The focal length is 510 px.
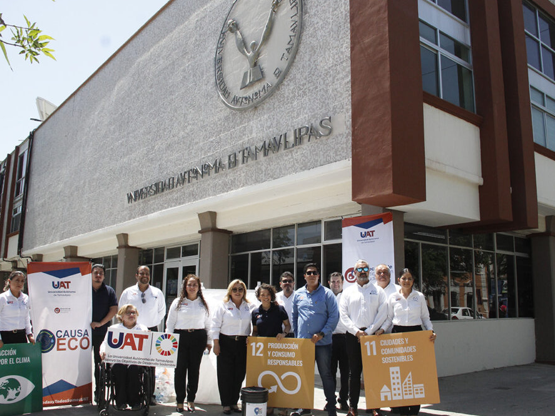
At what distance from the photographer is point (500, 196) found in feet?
33.0

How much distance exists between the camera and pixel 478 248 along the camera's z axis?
40.2 ft

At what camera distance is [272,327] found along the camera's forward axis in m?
6.96

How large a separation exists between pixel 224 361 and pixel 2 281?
33033mm

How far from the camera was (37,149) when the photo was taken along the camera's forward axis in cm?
2719

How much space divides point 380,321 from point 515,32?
8358 millimetres

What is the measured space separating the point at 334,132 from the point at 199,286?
4.15 metres

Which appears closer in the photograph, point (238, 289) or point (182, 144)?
point (238, 289)

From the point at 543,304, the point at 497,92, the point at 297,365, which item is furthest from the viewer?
the point at 543,304

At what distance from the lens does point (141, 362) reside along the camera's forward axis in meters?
6.66

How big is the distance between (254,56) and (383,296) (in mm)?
7434

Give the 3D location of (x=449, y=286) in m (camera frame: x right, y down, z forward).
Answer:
(3.79, 1.74, 11.20)

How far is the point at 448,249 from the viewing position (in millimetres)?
11292

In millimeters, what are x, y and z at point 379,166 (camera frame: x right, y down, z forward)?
(1725, -699, 8611)

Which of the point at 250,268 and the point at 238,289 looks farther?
the point at 250,268

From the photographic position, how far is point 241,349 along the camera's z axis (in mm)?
7033

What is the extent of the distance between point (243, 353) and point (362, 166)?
387 cm

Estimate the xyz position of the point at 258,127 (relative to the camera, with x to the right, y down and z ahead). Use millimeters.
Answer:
(-435, -1869, 11787)

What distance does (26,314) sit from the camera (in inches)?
295

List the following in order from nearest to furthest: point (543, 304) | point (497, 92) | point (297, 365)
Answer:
point (297, 365), point (497, 92), point (543, 304)

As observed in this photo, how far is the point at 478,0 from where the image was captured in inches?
438

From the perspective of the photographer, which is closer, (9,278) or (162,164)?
(9,278)

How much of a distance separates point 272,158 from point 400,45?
3.66m
